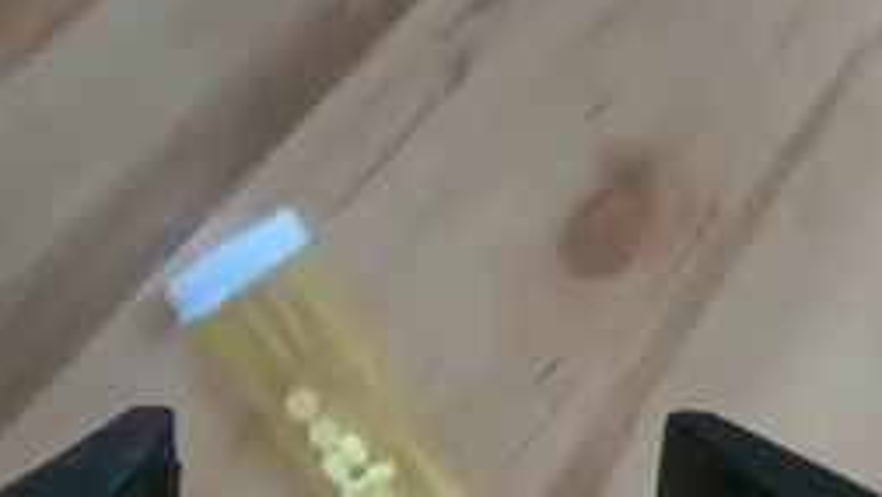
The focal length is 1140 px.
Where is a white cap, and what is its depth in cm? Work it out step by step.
Location: (267, 243)
Edge pixels: (173, 305), (298, 222)
Size in pixels = sqrt((298 - 173)**2 + (305 - 222)**2) = 150 px
True size ~ 2.8 cm
Distance from the camera = focal length * true size / size in pixels = 1140 * 2.8 / 150 = 21.3 cm
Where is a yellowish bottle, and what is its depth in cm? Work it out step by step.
Location: (267, 313)
Edge pixels: (264, 428), (375, 362)
Size in pixels = sqrt((375 - 264)**2 + (428 - 362)**2) = 129 px
True size ~ 2.6 cm
Distance from the camera = focal length * true size / size in pixels = 1140 * 2.6 / 129 = 23.0 cm
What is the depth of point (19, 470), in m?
0.197
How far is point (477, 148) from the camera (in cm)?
24.3
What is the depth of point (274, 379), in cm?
21.7
